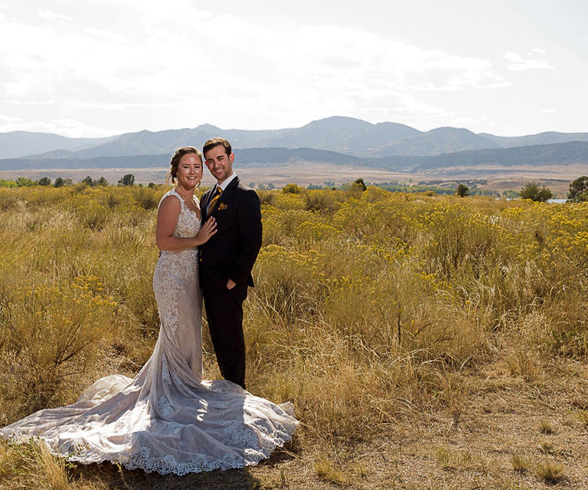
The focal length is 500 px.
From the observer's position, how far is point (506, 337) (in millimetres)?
5469

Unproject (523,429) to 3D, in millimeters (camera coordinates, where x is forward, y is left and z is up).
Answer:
(3871, -1777, -1431)

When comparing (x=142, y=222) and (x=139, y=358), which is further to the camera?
(x=142, y=222)

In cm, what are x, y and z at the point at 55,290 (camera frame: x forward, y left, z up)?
(477, 228, -44)

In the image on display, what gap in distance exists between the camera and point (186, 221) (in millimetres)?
3900

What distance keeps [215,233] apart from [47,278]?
11.5 feet

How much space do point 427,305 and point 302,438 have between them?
223 cm

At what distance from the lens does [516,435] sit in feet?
12.4

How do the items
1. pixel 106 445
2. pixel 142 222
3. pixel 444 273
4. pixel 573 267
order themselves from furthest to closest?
pixel 142 222 > pixel 444 273 > pixel 573 267 > pixel 106 445

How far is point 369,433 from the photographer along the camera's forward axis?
3.83 metres

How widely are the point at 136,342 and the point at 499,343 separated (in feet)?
12.8

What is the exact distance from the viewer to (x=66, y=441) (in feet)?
11.3

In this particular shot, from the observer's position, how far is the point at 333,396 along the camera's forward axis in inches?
161

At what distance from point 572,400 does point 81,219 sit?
11346 mm

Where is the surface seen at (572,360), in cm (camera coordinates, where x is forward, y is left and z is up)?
(503, -280, -116)

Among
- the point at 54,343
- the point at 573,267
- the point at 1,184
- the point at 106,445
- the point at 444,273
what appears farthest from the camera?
the point at 1,184

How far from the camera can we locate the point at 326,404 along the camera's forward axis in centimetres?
405

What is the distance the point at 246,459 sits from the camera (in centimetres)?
342

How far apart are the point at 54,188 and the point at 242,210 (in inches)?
719

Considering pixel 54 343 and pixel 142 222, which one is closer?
pixel 54 343

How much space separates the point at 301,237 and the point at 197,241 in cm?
531

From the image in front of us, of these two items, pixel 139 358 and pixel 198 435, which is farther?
pixel 139 358

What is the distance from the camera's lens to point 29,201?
16.5 metres
